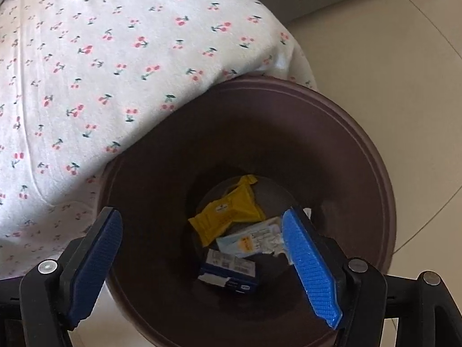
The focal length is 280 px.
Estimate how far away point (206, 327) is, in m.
0.231
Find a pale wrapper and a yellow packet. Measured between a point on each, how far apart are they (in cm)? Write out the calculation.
Pale wrapper: pixel (255, 241), depth ~ 42.6 cm
Yellow packet: pixel (230, 209), depth ~ 42.0 cm
Difference across the image ~ 7.2 cm
Depth difference = 42.6 - 42.0 = 0.6 cm
Distance = sqrt(difference across the image**2 + depth difference**2) = sqrt(7.2**2 + 0.6**2) = 7.2 cm
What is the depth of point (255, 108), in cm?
27.5
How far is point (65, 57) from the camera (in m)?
0.263
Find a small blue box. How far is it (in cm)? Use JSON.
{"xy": [230, 270], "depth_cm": 38.2}
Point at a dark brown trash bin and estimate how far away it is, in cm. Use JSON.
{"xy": [375, 155], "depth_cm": 19.9}
